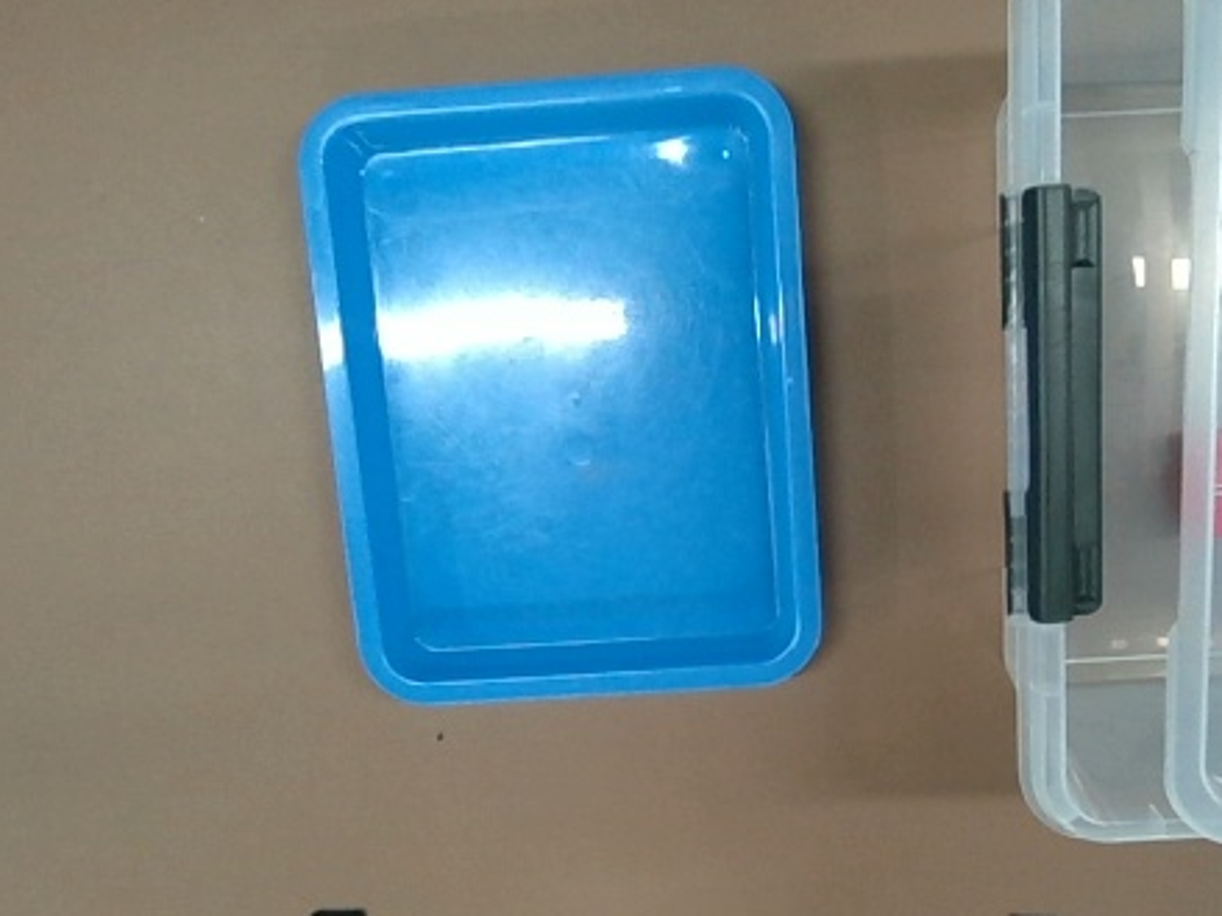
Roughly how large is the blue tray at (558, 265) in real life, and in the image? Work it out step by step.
Actual size ≈ 32.8 cm
Edges: (542, 83), (580, 692)
Size in pixels = √((580 − 542)² + (692 − 83)²) = 610 px
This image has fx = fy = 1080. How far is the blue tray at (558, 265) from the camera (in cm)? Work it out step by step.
Depth = focal length × actual size ÷ size in pixels = 1080 × 32.8 ÷ 610 = 58.1 cm
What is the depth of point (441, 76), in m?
0.585
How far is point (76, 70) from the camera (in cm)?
58.5
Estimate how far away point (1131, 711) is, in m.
0.622
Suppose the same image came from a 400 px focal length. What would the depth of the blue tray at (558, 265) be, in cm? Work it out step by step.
Depth = focal length × actual size ÷ size in pixels = 400 × 32.8 ÷ 610 = 21.5 cm
